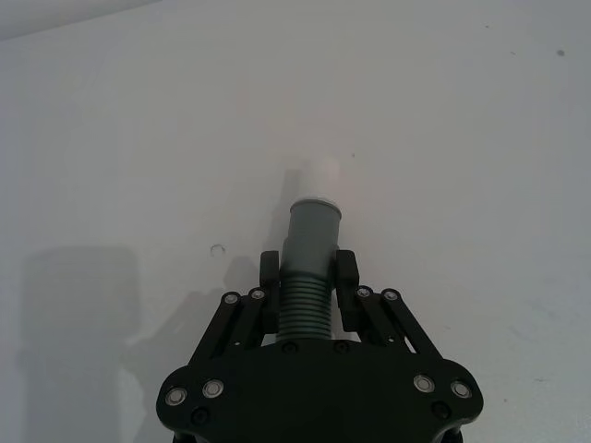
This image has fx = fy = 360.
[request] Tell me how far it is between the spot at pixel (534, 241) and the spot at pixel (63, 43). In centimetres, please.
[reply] Approximately 34.8 cm
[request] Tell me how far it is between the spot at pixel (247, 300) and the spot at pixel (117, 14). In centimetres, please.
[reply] Approximately 26.8 cm
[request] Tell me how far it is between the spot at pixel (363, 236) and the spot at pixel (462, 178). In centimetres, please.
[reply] Approximately 6.8 cm
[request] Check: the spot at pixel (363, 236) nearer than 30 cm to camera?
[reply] Yes
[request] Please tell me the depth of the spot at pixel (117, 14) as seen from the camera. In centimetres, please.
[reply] Approximately 28.5 cm
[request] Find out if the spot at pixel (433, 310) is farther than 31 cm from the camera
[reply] No
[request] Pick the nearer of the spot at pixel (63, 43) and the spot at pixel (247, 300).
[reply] The spot at pixel (247, 300)
